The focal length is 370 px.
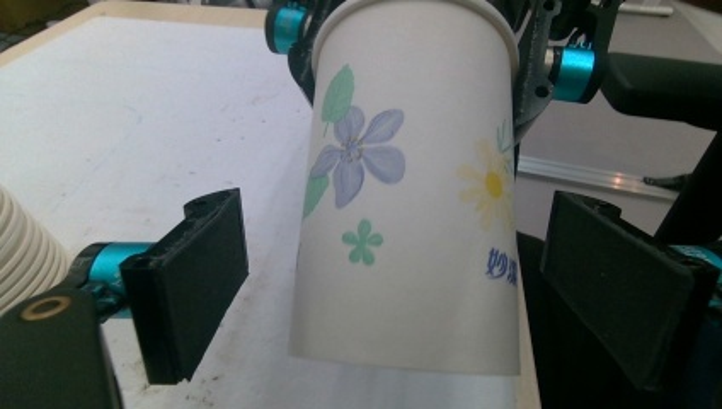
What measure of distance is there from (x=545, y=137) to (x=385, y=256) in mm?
1350

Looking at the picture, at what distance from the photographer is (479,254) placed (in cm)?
7.5

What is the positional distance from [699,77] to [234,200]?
1.280 feet

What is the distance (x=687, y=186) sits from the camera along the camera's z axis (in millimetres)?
367

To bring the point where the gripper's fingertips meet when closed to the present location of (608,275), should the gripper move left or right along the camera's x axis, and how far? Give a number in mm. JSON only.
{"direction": "right", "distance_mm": 41}

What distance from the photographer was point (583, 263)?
0.082 m

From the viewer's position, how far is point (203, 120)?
1.073ft

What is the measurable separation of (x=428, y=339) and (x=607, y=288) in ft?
0.126

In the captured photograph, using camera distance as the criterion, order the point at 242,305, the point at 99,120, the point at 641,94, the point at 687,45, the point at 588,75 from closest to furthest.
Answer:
the point at 588,75
the point at 242,305
the point at 641,94
the point at 99,120
the point at 687,45

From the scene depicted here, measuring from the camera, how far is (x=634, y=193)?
1.069m

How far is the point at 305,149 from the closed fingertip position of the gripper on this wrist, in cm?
20.3

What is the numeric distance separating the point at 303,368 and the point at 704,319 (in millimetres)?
163

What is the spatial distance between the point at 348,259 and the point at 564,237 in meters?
0.056

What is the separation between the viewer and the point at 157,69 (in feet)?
1.280

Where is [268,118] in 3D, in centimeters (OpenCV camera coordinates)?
(-8.3, -7.7, 33.1)

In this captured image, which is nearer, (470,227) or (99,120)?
(470,227)

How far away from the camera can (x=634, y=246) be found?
2.74 inches

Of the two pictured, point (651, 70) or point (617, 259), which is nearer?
point (617, 259)

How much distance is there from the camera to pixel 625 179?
110.4 cm

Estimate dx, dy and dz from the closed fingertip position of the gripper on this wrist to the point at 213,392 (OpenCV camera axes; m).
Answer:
(-0.080, 0.083, 0.062)

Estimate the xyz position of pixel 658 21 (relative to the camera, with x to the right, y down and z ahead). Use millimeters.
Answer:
(1545, -950, 1910)

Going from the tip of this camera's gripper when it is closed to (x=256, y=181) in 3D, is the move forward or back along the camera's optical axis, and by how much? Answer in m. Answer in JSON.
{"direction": "forward", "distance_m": 0.161}

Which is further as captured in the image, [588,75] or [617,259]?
[588,75]

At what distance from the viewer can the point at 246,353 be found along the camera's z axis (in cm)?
18.9

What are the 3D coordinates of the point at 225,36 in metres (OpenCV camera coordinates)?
(-0.165, -0.204, 0.448)

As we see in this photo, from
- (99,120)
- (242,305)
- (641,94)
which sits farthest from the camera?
(99,120)

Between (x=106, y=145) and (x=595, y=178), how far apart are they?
1223 millimetres
